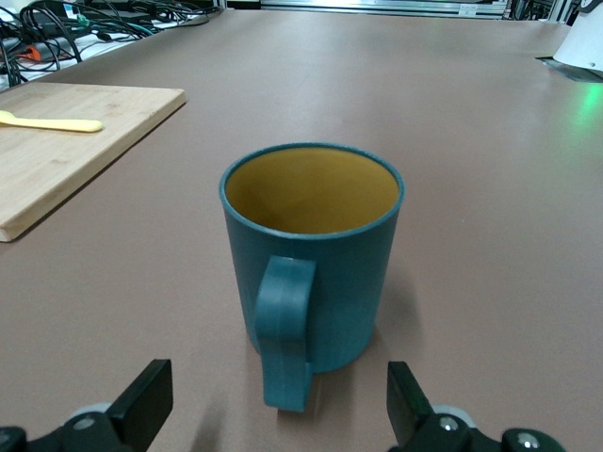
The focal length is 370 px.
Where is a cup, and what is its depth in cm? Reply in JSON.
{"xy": [311, 207], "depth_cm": 21.1}
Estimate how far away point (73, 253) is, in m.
0.263
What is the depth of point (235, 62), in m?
0.717
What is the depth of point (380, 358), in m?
0.196
